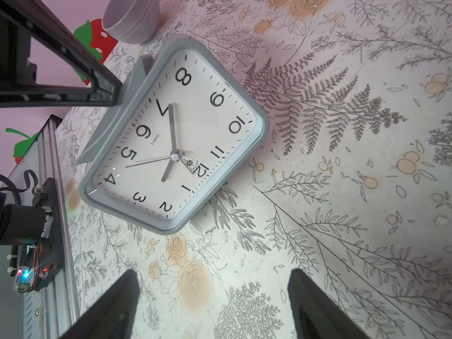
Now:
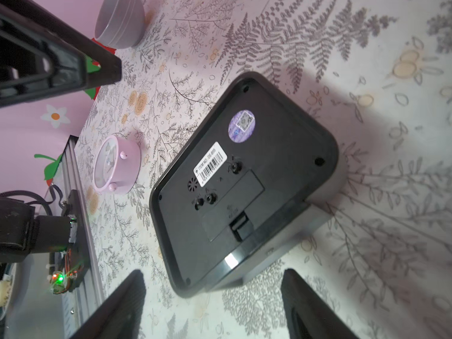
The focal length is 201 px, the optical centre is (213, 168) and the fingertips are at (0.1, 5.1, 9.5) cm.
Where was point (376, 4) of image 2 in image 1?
[390, 99]
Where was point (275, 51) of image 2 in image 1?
[294, 107]
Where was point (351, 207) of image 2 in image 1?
[346, 274]
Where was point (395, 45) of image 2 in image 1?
[401, 142]
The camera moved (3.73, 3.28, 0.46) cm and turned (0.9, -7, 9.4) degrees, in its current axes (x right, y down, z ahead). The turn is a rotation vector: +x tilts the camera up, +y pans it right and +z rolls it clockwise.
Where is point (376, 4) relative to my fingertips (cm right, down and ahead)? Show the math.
In image 1: (390, 99)
Lens distortion: small, but non-square pixels can throw off triangulation
Estimated depth ≈ 13.9 cm
Right of the camera ≈ 11.3 cm
Down from the camera ≈ -10.6 cm
Offset = (right, down, depth) − fingertips = (11.3, -10.6, 13.9) − (0.1, 5.1, 9.5) = (11.2, -15.7, 4.4) cm
Between the fingers? no
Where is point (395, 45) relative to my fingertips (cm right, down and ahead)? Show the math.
In image 1: (401, 142)
Lens distortion: small, but non-square pixels can throw off triangulation
Estimated depth ≈ 12.8 cm
Right of the camera ≈ 11.6 cm
Down from the camera ≈ -7.3 cm
Offset = (right, down, depth) − fingertips = (11.6, -7.3, 12.8) − (0.1, 5.1, 9.5) = (11.5, -12.4, 3.3) cm
Between the fingers? no
